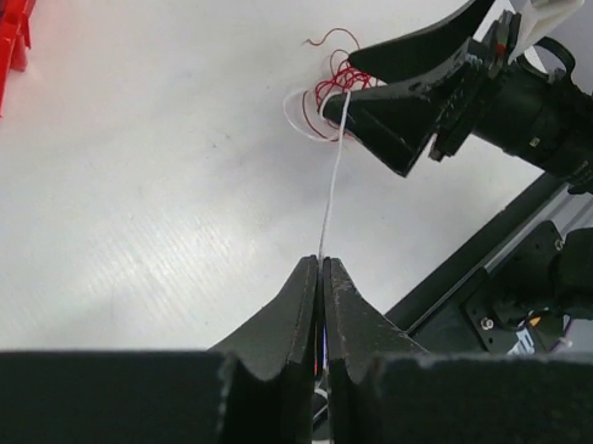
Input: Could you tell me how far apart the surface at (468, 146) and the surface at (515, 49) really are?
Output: 31.7 cm
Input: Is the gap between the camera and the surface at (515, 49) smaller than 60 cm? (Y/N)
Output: Y
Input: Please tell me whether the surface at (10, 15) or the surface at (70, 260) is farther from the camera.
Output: the surface at (70, 260)
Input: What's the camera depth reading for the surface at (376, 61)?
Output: 37.9 cm
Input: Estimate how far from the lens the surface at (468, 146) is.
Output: 57.9 cm
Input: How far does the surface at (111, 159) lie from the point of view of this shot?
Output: 40.5 cm
